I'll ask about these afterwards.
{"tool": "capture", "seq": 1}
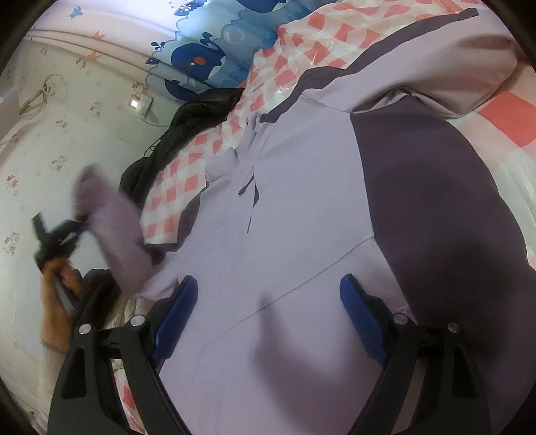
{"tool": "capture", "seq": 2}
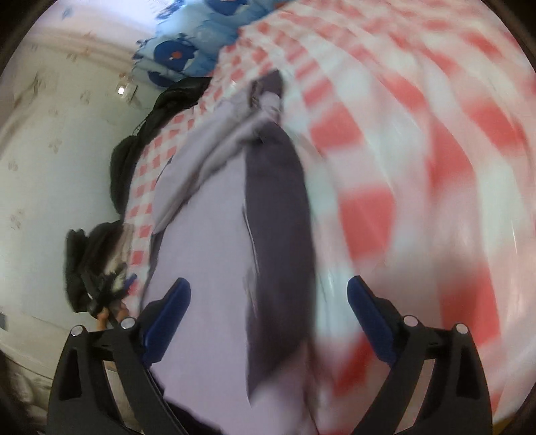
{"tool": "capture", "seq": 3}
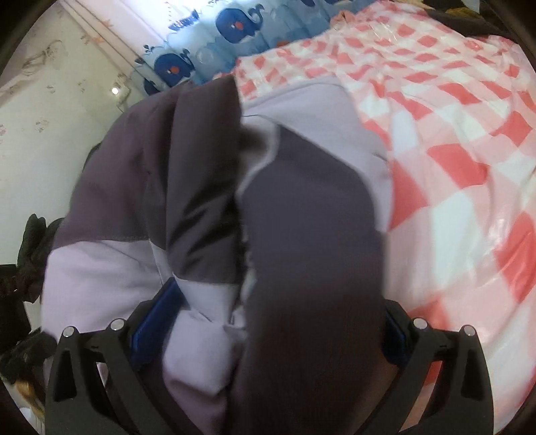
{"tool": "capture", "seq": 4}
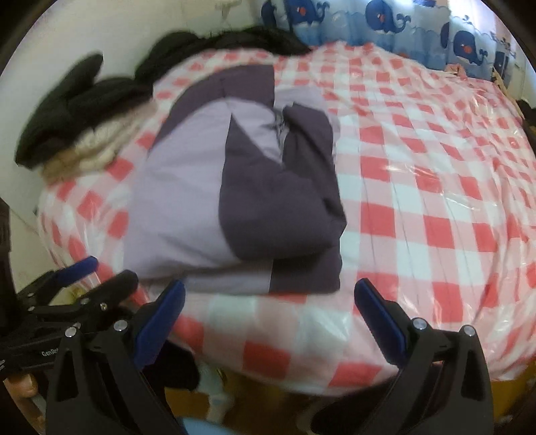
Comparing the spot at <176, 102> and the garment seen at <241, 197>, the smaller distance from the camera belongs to the garment seen at <241, 197>.
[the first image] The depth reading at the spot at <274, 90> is 18 inches.
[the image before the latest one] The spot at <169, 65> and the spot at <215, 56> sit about 10 inches from each other.
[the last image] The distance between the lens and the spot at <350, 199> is 12 inches.
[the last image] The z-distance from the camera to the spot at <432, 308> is 7 inches.
